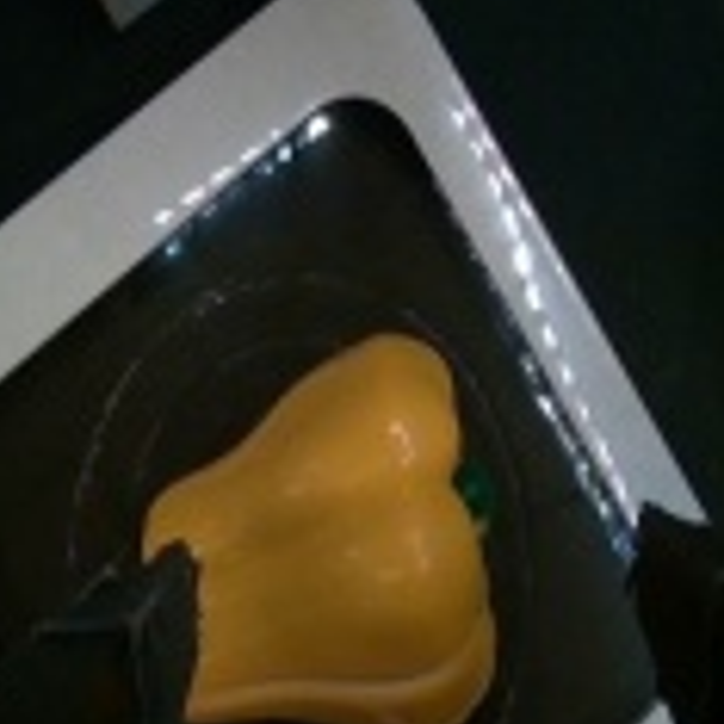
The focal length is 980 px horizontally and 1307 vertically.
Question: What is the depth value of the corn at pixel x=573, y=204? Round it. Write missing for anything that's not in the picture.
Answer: missing

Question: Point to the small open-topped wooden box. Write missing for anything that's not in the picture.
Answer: missing

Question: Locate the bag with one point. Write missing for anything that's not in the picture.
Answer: missing

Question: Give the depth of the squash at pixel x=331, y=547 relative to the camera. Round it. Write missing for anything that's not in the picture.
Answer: 7 inches.

